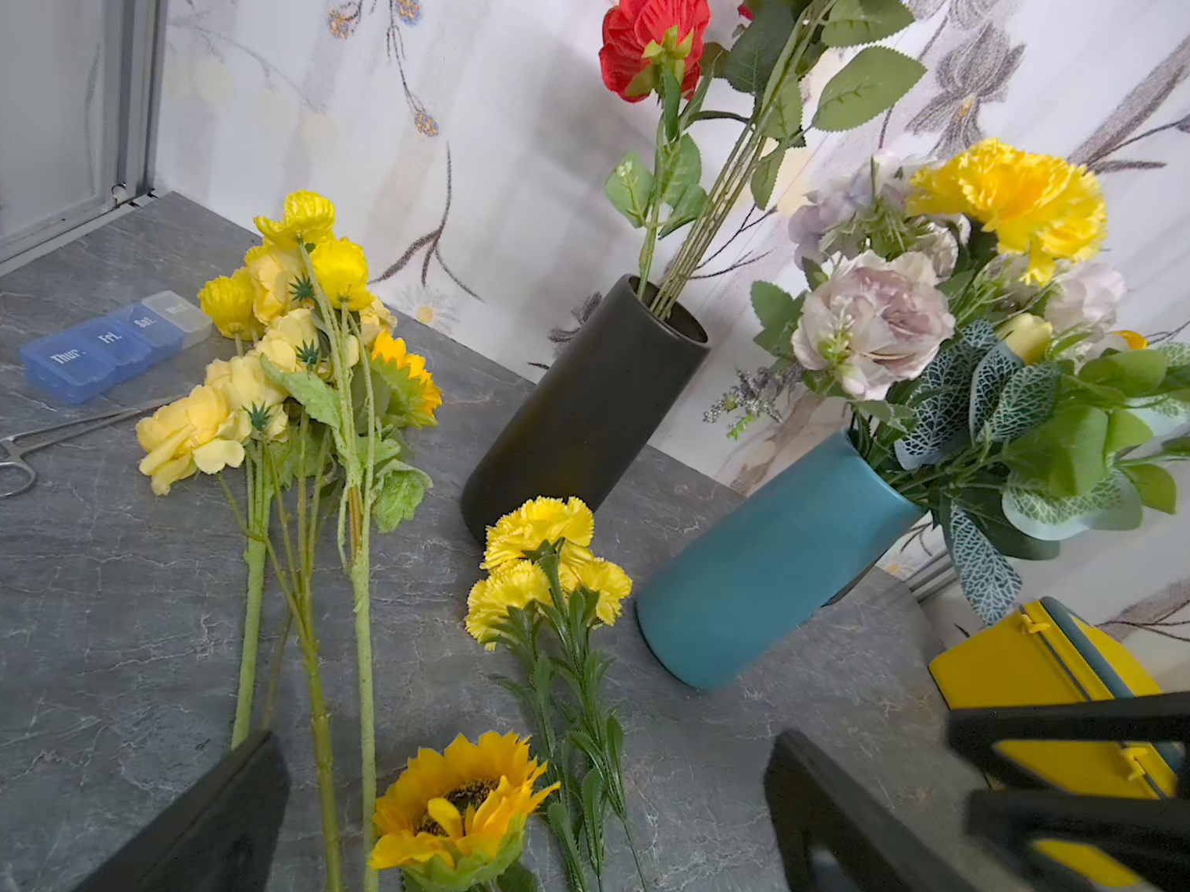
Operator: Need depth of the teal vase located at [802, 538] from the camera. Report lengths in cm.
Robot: 34.4 centimeters
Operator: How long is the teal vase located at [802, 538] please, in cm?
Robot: 19.8 centimeters
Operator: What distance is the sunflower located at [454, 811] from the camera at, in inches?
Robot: 9.0 inches
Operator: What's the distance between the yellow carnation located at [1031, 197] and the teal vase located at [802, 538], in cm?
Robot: 19.8 centimeters
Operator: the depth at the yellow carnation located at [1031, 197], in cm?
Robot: 21.6 centimeters
